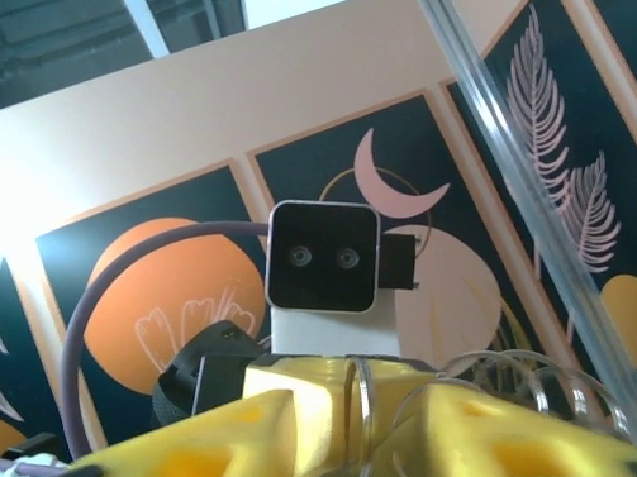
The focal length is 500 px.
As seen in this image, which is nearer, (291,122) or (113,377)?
(113,377)

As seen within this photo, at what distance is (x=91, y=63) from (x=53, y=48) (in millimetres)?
215

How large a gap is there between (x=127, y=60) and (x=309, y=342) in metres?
3.101

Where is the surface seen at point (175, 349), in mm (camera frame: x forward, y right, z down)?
(753, -209, 164)

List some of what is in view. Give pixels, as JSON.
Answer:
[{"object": "hoop", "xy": [355, 419]}]

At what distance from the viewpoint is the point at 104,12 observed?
289.3cm

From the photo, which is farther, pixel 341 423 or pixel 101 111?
pixel 101 111

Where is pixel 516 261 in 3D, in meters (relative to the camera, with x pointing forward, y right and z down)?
(0.808, 0.327, 0.038)

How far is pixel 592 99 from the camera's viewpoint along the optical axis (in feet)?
2.039

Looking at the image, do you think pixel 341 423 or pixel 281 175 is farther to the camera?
pixel 281 175

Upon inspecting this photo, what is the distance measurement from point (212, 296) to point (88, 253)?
0.194m

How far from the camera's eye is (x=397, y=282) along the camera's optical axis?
0.644 feet

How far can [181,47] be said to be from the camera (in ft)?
9.877

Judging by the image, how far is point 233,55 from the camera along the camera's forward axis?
2.703 ft

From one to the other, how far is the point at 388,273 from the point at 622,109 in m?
0.544

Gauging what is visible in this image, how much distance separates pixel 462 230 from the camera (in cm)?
81.1

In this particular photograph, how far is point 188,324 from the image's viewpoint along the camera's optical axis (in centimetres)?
75.8

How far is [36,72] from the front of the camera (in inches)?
111.56
